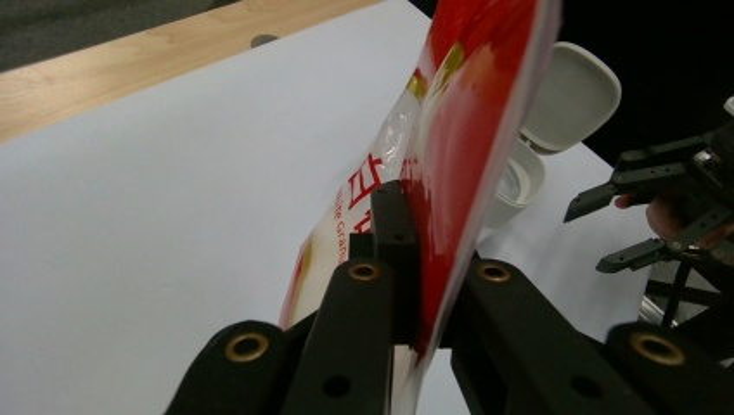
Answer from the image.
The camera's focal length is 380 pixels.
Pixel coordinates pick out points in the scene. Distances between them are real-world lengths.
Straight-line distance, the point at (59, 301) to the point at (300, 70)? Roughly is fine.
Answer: approximately 31 cm
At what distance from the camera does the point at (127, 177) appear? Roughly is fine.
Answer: approximately 29 cm
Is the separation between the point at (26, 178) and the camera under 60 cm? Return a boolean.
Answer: true
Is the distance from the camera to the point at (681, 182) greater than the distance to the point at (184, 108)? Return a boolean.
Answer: false
